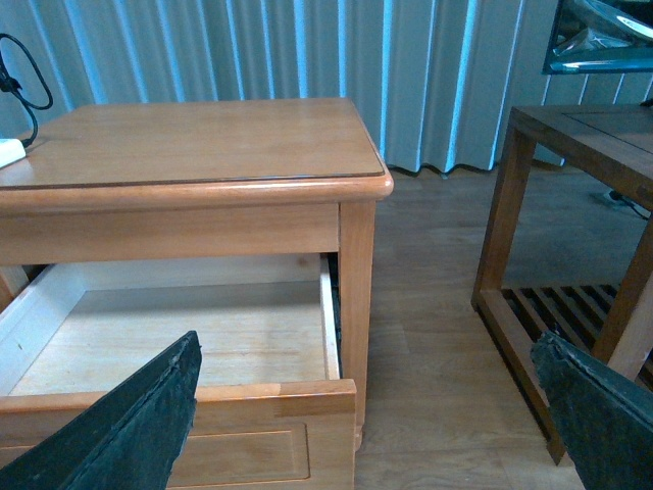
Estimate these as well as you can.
- Tell me how far into the scene the drawer near (255, 407) sits, measured from the camera. Round it. Spell it out.
- thirty centimetres
- Find the distance between the spot at (366, 23) and the camera. Round it. Spell it out.
- one hundred thirty-nine centimetres
- What's the camera depth reading for the spot at (220, 375)? Round it. Spell it out.
- forty-four centimetres
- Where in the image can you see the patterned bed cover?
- not in this picture
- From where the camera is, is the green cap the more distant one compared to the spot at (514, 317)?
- not in view
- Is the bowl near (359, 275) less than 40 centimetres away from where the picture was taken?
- no bowl in this image
- Which is the closer of the two, the spot at (444, 175) or the darker wooden side table?
- the darker wooden side table
